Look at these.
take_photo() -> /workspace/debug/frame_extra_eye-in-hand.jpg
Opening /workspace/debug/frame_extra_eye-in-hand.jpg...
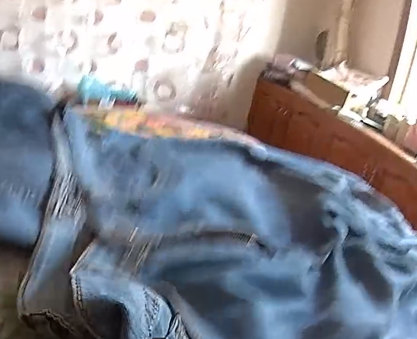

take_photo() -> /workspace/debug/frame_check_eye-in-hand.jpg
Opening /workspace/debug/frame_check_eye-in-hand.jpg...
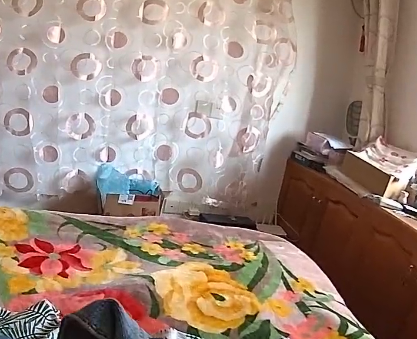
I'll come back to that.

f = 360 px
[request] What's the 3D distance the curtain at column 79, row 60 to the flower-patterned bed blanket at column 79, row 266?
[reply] Approximately 44.7 inches.
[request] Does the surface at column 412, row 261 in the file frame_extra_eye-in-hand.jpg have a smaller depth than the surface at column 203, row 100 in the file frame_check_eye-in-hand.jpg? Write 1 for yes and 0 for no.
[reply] 1
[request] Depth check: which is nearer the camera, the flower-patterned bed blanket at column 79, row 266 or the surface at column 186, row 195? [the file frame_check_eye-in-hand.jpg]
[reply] The flower-patterned bed blanket at column 79, row 266.
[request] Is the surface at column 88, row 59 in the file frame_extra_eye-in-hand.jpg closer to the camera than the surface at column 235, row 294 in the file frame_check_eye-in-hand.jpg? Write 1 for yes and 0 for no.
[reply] 0
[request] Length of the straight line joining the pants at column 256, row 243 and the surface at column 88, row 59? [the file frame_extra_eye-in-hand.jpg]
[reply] Approximately 75.1 inches.
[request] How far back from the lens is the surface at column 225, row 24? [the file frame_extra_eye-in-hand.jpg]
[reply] Approximately 84.0 inches.
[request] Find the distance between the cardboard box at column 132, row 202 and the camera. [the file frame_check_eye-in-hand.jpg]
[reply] Approximately 67.0 inches.
